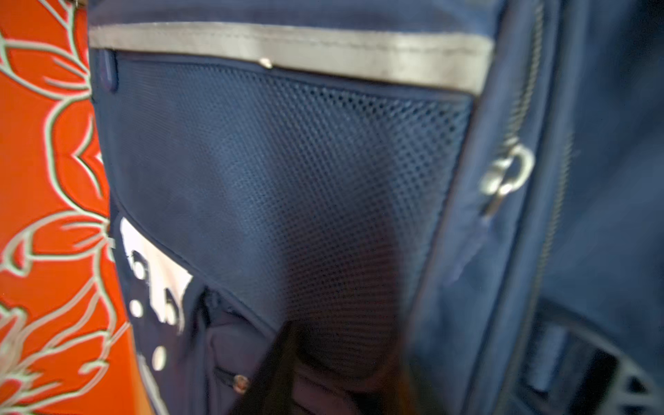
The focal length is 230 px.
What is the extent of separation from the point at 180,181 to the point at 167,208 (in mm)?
26

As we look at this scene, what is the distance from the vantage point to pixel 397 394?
0.07 metres

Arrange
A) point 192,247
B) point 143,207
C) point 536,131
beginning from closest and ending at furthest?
point 536,131 < point 192,247 < point 143,207

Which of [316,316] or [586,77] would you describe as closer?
[586,77]

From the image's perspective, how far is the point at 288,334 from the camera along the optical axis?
0.08 m

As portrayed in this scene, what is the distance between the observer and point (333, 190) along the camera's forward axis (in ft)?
0.25

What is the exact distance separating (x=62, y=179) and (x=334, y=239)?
0.47 meters

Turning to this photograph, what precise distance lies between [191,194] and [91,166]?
396 millimetres

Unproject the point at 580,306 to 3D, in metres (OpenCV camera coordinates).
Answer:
(0.076, 0.031, 0.072)

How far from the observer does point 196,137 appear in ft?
0.33

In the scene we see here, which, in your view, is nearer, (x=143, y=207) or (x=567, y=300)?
(x=567, y=300)

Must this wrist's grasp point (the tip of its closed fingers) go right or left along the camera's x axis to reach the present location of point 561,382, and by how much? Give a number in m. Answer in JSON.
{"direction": "right", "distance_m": 0.075}

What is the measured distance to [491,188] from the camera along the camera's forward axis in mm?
63

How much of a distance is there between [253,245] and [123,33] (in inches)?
4.70

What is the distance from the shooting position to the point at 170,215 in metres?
0.13

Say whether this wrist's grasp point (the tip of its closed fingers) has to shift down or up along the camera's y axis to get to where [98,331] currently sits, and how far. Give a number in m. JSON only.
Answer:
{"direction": "down", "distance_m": 0.143}

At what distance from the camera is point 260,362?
0.07m

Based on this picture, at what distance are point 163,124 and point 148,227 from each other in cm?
6.8

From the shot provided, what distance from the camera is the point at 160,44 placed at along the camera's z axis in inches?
3.90

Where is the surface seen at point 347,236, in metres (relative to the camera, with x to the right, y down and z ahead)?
(0.004, 0.011, 0.077)

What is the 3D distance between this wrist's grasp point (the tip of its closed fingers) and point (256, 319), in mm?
35

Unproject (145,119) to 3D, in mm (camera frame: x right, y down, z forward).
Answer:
(-104, -42, 126)

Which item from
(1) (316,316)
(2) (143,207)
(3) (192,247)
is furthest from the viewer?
(2) (143,207)

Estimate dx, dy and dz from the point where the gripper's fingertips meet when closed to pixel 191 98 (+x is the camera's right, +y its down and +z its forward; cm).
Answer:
(-6.1, -9.1, 0.4)

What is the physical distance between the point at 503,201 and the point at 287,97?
0.229ft

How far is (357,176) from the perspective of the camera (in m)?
0.07

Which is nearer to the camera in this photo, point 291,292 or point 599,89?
point 599,89
